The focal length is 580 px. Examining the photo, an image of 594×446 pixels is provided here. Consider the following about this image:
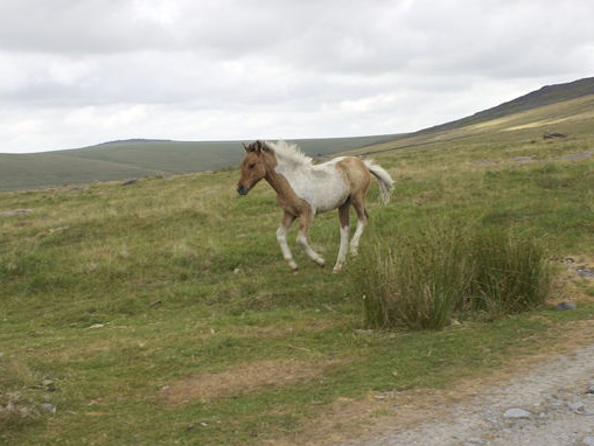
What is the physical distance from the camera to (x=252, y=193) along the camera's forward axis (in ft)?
83.3

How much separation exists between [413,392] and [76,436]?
3.51 m

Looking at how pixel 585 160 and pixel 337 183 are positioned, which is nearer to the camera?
pixel 337 183

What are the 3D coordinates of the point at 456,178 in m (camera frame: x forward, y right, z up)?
(22.59, 6.18, 1.74)

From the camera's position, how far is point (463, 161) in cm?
3149

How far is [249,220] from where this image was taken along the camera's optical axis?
19577 mm

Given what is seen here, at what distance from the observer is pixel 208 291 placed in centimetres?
1254

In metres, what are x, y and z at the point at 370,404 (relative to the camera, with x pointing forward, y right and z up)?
(5.92, 0.74, -1.84)

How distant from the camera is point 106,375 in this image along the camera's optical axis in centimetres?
776

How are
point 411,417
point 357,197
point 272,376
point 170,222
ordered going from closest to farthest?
point 411,417
point 272,376
point 357,197
point 170,222

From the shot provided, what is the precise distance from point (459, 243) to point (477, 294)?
2.85 ft

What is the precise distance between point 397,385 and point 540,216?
34.6 feet

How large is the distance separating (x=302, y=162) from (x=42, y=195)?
33.1 metres

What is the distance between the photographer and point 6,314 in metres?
13.0

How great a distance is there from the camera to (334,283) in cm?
1188

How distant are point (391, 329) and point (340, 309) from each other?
72.1 inches

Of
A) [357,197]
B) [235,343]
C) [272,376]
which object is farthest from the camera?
[357,197]

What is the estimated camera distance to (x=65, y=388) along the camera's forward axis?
7.22m

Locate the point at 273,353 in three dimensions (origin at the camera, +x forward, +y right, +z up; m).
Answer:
(8.12, -0.33, -1.82)

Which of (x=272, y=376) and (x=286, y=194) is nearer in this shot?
(x=272, y=376)

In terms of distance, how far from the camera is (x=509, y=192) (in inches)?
751

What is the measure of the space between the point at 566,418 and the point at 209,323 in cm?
627

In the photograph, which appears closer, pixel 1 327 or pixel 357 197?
pixel 1 327
